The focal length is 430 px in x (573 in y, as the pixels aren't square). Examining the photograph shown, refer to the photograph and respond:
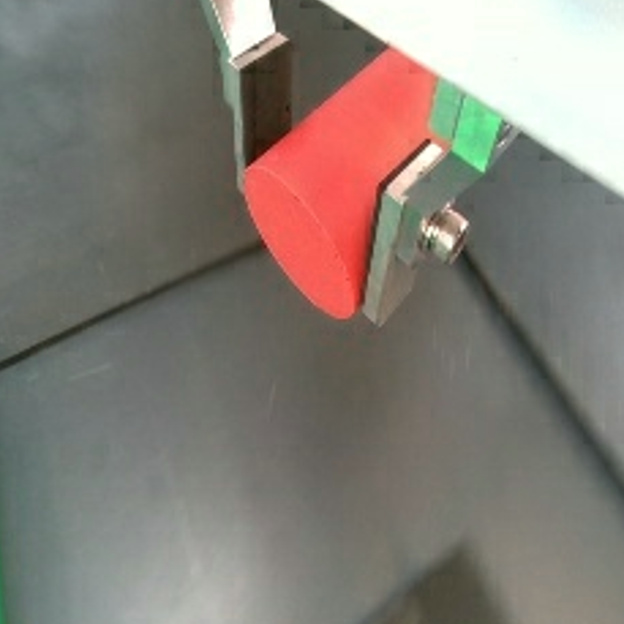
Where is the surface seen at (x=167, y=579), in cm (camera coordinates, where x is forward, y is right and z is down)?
(23.4, -8.1, 11.3)

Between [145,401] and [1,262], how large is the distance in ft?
0.37

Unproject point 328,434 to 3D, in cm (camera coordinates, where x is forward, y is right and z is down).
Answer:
(27.8, 1.0, 6.0)

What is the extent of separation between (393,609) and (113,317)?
23.3 centimetres

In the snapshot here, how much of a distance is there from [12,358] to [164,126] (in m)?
0.16

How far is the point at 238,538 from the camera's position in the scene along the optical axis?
246mm

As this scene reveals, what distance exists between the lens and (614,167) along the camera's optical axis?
0.07 metres

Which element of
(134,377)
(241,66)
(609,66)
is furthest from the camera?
(134,377)

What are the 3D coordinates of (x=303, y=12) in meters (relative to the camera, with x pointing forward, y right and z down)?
(0.313, -0.006, -0.165)

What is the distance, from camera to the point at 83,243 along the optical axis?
0.28 m

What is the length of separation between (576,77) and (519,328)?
283 millimetres

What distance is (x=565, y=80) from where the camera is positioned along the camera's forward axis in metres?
0.07

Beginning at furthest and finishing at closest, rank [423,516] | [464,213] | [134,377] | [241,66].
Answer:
1. [464,213]
2. [134,377]
3. [423,516]
4. [241,66]

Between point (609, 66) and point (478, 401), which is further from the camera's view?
point (478, 401)

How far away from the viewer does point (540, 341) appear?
30.6 cm

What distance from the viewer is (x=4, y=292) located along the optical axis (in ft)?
0.87

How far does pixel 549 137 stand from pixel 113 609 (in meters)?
0.26

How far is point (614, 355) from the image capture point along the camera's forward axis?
0.28 m

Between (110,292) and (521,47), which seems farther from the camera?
(110,292)

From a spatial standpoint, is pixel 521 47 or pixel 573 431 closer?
pixel 521 47

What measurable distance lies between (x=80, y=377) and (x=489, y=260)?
0.993 feet

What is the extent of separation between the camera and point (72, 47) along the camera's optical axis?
0.26 m

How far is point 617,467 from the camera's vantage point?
282 mm
